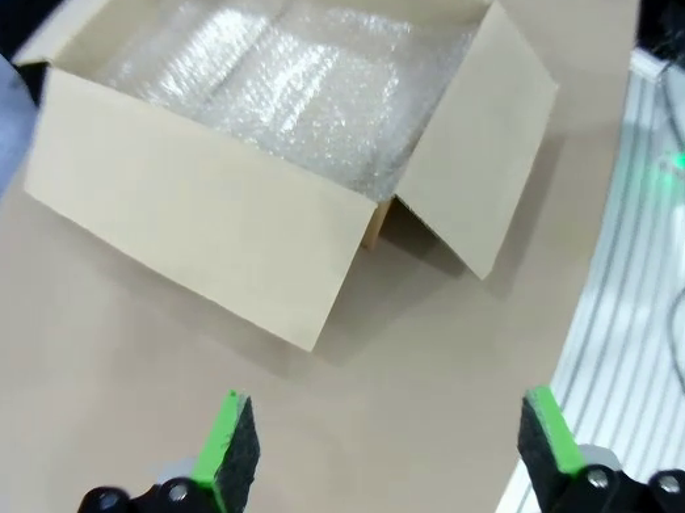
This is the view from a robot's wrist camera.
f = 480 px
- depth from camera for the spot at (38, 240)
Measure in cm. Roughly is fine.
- 42 cm
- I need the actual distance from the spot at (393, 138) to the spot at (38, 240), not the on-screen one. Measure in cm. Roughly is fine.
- 37 cm
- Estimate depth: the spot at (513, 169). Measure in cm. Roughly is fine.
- 40 cm
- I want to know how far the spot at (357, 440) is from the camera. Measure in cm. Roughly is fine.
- 38 cm
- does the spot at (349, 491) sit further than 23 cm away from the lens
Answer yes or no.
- yes
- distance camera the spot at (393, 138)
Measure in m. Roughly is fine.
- 0.45 m
